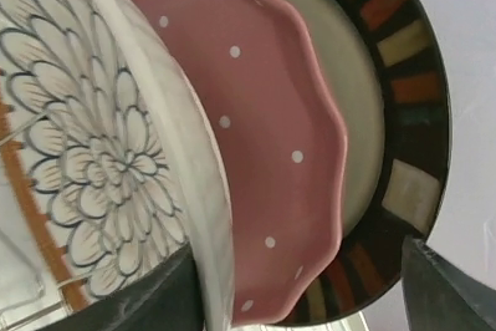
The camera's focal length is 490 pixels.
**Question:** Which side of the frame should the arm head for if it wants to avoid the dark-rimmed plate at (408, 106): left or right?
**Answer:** Left

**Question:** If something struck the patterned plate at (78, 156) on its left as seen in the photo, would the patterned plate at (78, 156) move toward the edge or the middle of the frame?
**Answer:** The middle

